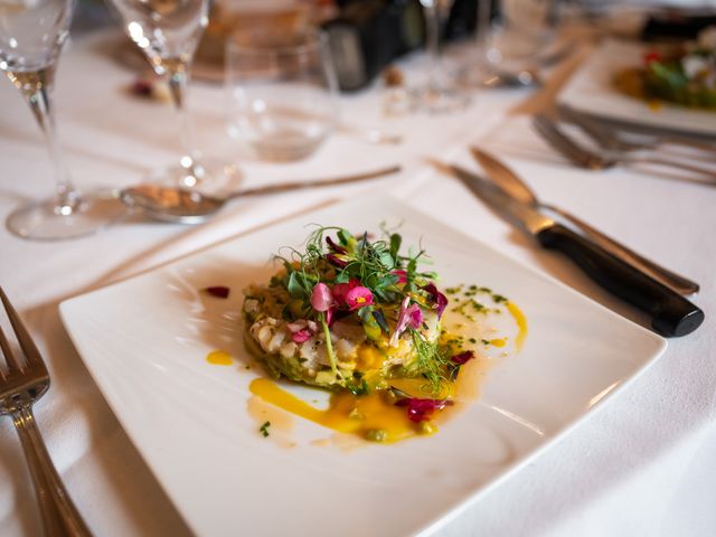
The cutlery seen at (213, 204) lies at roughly 23 in from the camera.
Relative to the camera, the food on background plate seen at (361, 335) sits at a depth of 17 in.
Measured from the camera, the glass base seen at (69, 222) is 23 in away.
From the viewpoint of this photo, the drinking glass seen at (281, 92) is 26 in away.
